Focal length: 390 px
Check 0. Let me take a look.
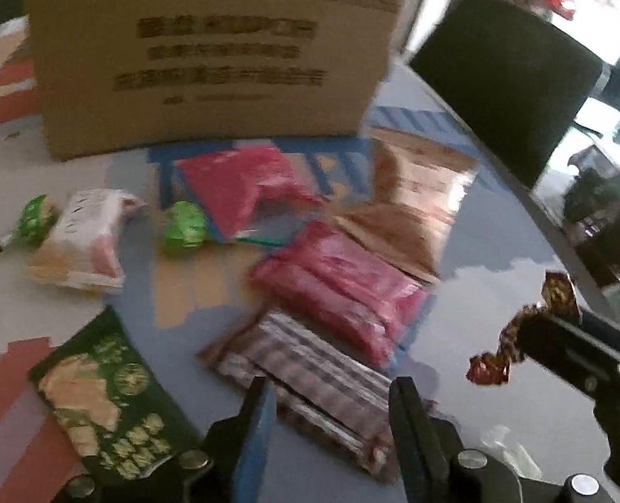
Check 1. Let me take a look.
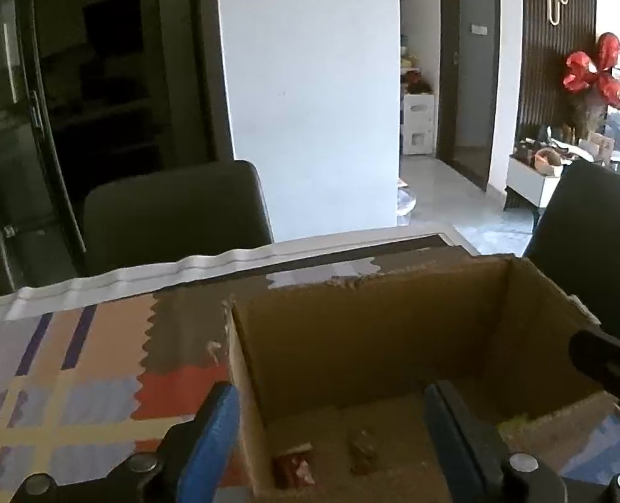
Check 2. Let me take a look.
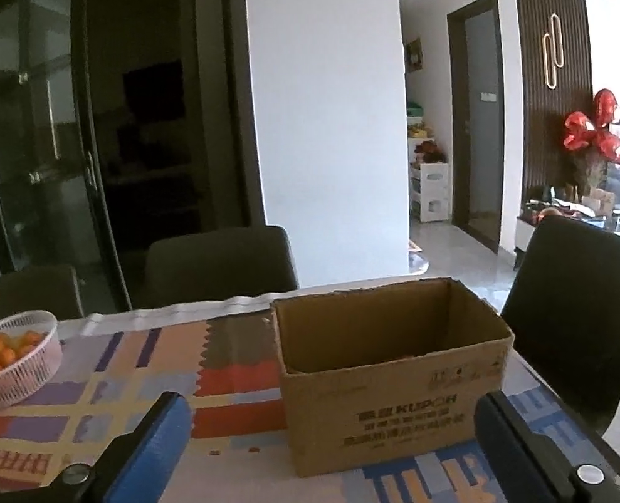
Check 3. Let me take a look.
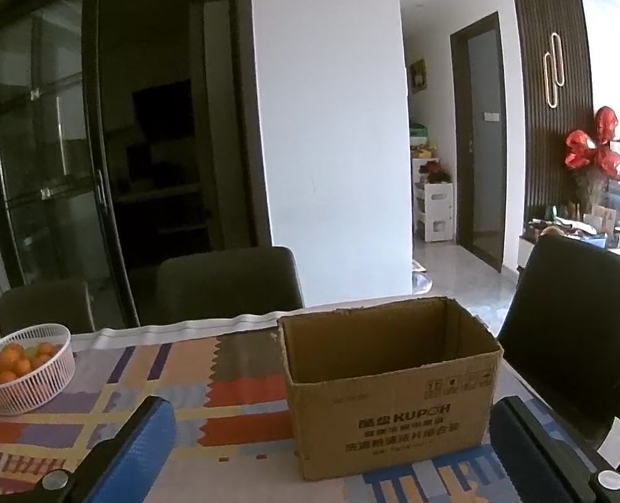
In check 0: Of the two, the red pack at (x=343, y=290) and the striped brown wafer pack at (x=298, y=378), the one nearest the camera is the striped brown wafer pack.
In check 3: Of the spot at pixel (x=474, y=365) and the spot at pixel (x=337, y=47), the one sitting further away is the spot at pixel (x=337, y=47).
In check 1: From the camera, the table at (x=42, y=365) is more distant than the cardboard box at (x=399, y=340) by 4 inches.
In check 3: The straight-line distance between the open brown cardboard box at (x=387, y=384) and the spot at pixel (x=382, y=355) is 6 inches.
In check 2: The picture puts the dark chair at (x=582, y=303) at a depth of 27 inches.
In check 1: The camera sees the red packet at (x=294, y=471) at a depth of 10 inches.
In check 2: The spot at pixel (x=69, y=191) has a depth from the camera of 61 inches.
